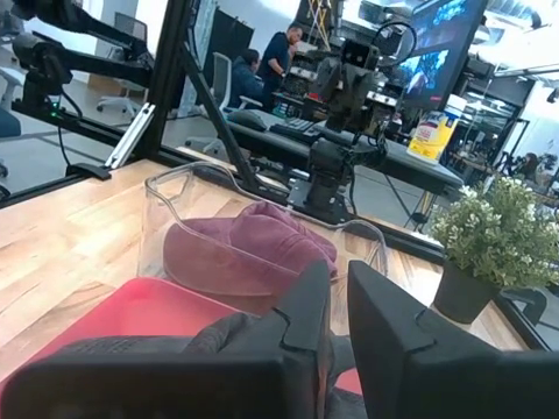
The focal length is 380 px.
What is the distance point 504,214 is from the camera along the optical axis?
1.551 ft

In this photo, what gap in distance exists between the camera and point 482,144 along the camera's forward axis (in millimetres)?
4762

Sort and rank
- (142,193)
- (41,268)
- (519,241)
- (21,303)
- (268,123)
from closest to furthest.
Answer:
(21,303), (41,268), (519,241), (142,193), (268,123)

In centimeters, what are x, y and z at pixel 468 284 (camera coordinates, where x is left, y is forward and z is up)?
(-27.0, 51.5, -10.7)

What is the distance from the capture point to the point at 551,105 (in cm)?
446.6

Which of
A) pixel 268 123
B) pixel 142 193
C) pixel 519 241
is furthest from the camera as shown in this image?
pixel 268 123

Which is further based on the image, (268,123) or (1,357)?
(268,123)

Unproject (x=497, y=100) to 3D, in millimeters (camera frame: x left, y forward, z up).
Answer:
(-2864, 4699, 1430)

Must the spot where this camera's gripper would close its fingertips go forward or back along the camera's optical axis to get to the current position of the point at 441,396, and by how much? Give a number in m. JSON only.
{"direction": "back", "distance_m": 0.057}

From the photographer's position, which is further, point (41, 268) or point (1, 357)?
point (41, 268)

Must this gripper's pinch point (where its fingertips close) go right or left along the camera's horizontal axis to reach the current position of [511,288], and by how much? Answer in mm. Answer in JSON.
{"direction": "right", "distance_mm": 296}

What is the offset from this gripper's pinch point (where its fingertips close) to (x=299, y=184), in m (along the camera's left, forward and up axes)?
(-0.028, 0.732, 0.075)

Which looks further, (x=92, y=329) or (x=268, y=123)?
(x=268, y=123)

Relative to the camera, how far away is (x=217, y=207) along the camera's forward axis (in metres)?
0.657

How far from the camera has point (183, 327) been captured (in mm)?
295

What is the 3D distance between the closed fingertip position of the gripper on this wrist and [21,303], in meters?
0.338

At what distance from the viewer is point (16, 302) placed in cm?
33.7

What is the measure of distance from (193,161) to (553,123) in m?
5.145

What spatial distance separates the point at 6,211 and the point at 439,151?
107.0 centimetres

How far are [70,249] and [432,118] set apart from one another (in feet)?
3.219

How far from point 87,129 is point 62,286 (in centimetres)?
54.9

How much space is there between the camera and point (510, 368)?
0.037 meters

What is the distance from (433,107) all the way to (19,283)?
95.1 centimetres

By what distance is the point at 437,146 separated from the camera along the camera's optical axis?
112.2 cm

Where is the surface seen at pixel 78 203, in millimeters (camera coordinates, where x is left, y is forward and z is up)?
(277, 540, 9)

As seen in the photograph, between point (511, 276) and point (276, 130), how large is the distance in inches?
35.54

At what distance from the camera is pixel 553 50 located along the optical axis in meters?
4.253
